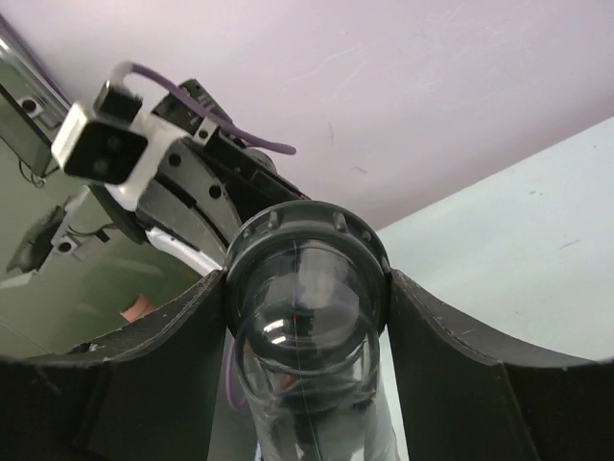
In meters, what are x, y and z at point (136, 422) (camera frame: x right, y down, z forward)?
(-0.032, 0.034, 0.067)

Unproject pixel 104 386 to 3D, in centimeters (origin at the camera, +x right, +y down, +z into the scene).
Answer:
(-3.1, 2.3, 5.6)

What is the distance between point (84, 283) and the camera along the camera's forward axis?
5.204 ft

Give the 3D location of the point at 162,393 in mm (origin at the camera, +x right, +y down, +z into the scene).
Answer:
(-31, 34, 78)

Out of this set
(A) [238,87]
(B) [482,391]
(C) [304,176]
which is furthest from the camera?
(C) [304,176]

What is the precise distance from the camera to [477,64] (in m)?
0.652

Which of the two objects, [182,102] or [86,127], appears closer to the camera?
[86,127]

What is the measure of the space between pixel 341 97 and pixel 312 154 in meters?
0.126

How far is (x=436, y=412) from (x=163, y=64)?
759 millimetres

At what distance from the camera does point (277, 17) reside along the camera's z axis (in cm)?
63.5

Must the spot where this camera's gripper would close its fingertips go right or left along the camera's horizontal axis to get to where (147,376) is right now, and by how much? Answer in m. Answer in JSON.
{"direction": "left", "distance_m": 0.030}

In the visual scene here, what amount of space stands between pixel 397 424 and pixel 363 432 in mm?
343

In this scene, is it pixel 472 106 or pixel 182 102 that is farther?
pixel 472 106

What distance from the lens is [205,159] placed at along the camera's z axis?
0.764 ft

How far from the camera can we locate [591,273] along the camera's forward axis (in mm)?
444

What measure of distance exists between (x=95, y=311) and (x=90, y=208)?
1.036 m

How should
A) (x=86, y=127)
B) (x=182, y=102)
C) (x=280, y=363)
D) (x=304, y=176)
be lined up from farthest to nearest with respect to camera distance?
(x=304, y=176) → (x=182, y=102) → (x=86, y=127) → (x=280, y=363)

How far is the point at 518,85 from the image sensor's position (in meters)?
0.665

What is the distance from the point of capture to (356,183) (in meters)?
0.793

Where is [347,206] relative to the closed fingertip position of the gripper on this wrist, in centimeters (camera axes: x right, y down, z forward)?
(8.1, -7.5, 67.4)

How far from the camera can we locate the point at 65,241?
836 mm

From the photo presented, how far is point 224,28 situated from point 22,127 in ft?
1.234

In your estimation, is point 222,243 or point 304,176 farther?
point 304,176

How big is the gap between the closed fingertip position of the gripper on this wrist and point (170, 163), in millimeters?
136

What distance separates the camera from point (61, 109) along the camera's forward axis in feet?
2.359

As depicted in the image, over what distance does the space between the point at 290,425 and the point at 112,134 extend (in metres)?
0.194

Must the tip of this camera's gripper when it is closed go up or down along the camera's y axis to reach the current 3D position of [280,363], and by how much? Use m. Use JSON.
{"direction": "down", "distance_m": 0.027}
